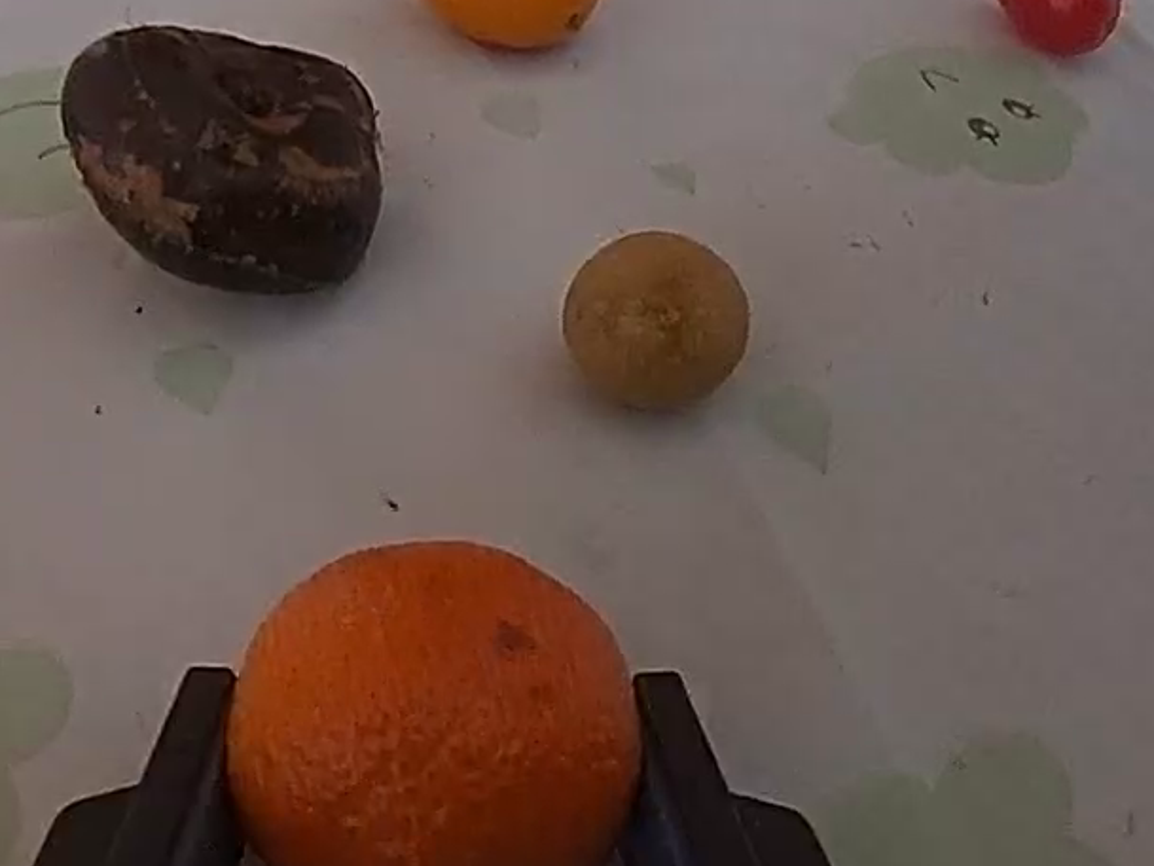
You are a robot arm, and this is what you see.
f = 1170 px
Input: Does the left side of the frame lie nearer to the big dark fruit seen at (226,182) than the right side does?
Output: yes
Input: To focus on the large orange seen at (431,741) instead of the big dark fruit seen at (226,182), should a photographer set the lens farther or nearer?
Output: nearer
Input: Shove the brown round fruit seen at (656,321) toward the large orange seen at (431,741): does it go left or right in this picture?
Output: left
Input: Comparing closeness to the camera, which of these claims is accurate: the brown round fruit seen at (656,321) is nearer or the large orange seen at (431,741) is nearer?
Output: the large orange is nearer
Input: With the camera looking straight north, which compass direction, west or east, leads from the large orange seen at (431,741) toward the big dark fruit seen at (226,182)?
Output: west
